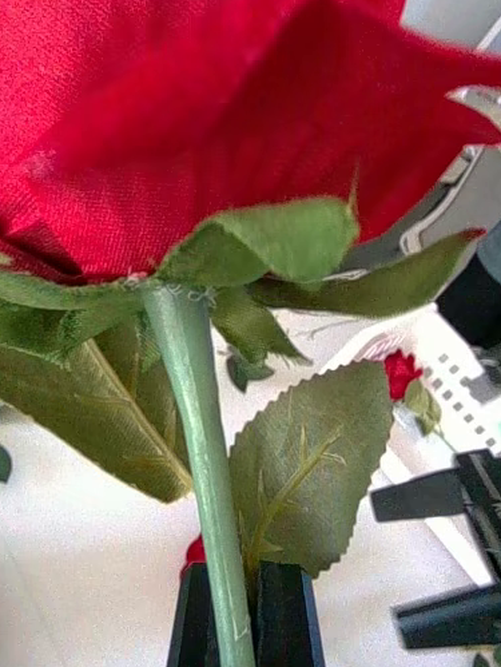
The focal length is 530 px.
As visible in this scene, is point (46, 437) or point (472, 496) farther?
point (46, 437)

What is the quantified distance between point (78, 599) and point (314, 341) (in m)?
0.530

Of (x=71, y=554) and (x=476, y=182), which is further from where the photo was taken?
(x=476, y=182)

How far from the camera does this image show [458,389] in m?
0.882

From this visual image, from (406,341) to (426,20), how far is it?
8.558 feet

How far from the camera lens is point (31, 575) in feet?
1.416

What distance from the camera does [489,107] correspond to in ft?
12.199

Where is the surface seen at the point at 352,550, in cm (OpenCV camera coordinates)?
(11.8, 25.1, 61.3)

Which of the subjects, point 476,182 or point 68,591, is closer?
point 68,591

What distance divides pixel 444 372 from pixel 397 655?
46.9 cm

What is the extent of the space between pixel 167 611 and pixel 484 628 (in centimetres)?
29.6

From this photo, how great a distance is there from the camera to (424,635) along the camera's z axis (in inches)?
10.25

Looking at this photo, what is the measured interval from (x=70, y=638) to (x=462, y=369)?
696 millimetres

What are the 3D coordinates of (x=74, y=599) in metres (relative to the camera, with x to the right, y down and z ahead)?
(-0.145, 0.220, 0.436)

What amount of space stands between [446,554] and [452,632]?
472mm

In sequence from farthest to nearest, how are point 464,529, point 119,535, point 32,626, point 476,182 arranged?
point 476,182, point 464,529, point 119,535, point 32,626

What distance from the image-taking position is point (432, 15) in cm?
273.8

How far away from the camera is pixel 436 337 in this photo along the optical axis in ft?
2.921

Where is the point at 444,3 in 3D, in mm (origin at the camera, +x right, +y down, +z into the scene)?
(1036, -1767, 2721)

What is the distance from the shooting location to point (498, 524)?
0.290 m

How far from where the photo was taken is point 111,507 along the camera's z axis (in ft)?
1.652

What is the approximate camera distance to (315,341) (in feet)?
2.822

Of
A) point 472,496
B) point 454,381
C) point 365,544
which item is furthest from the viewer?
point 454,381
